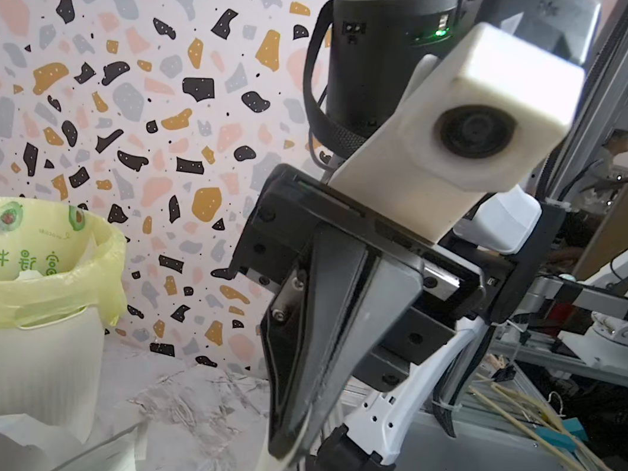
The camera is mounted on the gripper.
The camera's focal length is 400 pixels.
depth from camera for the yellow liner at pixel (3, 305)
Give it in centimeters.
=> 32.3
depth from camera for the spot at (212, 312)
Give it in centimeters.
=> 77.8
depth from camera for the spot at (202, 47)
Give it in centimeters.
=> 65.6
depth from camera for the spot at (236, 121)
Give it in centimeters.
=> 69.0
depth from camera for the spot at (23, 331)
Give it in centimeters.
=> 34.6
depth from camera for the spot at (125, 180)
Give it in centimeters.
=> 69.1
